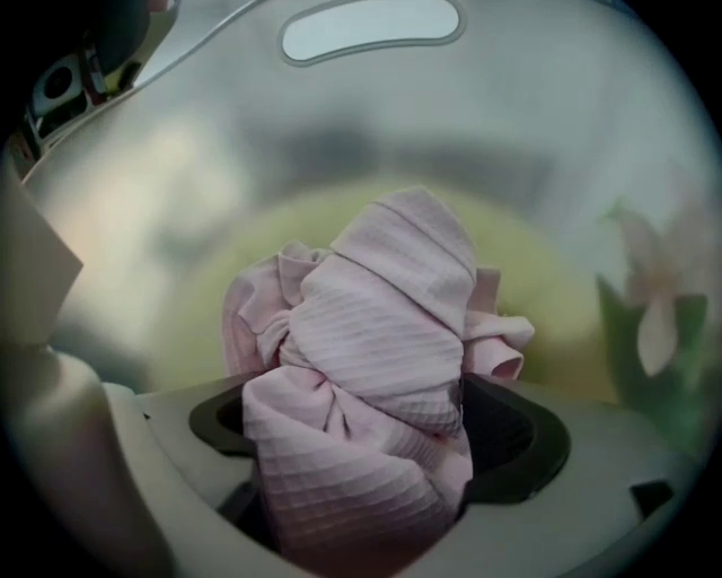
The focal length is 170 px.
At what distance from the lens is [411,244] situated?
0.099 m

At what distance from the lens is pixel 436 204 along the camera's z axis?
0.101 m

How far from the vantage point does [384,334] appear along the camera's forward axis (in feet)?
0.277

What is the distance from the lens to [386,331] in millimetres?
85

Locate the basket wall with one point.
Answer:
[543, 102]

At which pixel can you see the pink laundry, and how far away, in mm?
(384, 329), 85 mm
